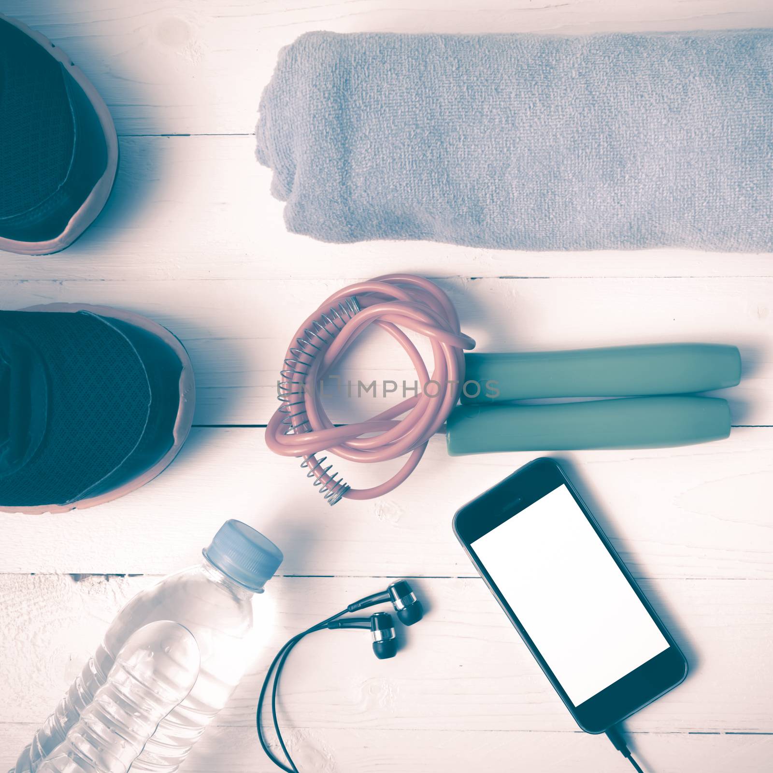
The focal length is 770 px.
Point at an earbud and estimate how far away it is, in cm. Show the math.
Position in the image: (397, 601)
Edges: (350, 604), (421, 605)
Apparent size = sqrt((421 - 350)^2 + (605 - 604)^2) = 71 px
Actual size: about 3.2 cm
Distance from the camera = focal length * actual size / apparent size = 770 * 3.2 / 71 = 34.7 cm
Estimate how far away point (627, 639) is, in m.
0.36
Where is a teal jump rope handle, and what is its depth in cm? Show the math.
Position in the image: (590, 425)
Edges: (446, 432), (729, 418)
Apparent size = sqrt((729 - 446)^2 + (432 - 418)^2) = 283 px
Actual size: about 12.6 cm
Distance from the camera = focal length * actual size / apparent size = 770 * 12.6 / 283 = 34.3 cm
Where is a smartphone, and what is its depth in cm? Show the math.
Position in the image: (570, 595)
Edges: (498, 484), (641, 707)
Apparent size = sqrt((641 - 498)^2 + (707 - 484)^2) = 265 px
Actual size: about 12.4 cm
Distance from the camera = focal length * actual size / apparent size = 770 * 12.4 / 265 = 36.0 cm
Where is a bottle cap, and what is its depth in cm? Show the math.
Position in the image: (243, 555)
Edges: (214, 536), (274, 574)
Apparent size = sqrt((274 - 214)^2 + (574 - 536)^2) = 71 px
Actual size: about 3.0 cm
Distance from the camera = focal length * actual size / apparent size = 770 * 3.0 / 71 = 32.5 cm
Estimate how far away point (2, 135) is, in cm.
32.6
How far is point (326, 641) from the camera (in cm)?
36.8
